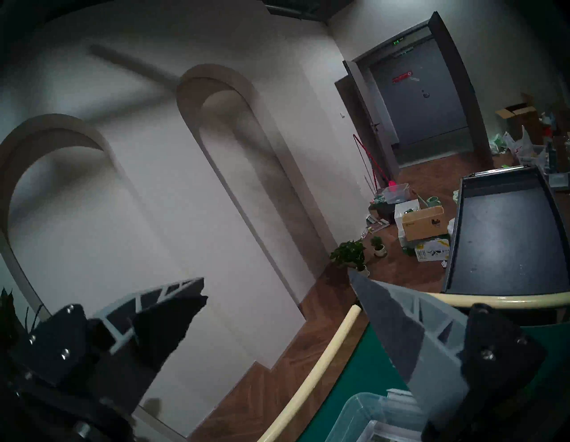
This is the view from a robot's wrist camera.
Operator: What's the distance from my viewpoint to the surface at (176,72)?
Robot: ~1.57 meters
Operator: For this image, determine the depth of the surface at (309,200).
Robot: ~2.58 meters
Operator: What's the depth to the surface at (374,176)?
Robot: ~3.94 meters
